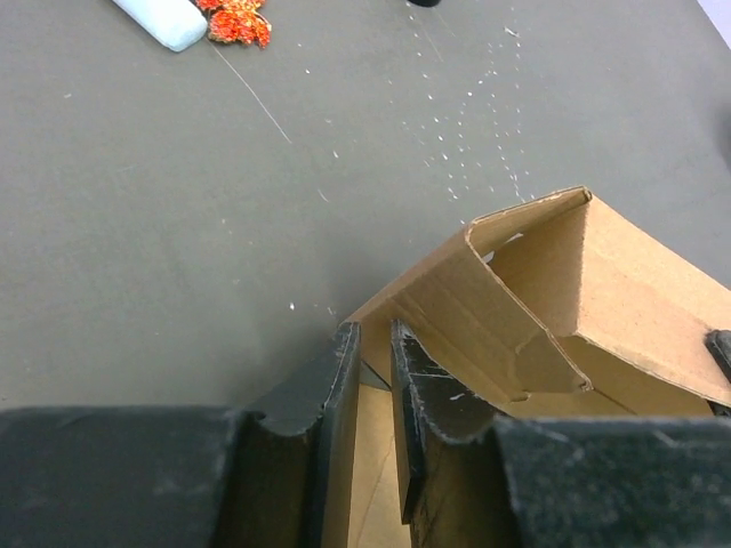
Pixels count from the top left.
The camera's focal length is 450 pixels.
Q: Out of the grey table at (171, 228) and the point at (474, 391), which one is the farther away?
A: The grey table at (171, 228).
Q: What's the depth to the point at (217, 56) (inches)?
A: 8.0 in.
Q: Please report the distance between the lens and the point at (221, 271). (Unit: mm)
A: 171 mm.
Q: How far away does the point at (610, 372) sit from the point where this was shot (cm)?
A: 11.5 cm.
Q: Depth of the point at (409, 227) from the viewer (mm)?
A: 215 mm.
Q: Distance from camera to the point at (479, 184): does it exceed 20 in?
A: No.
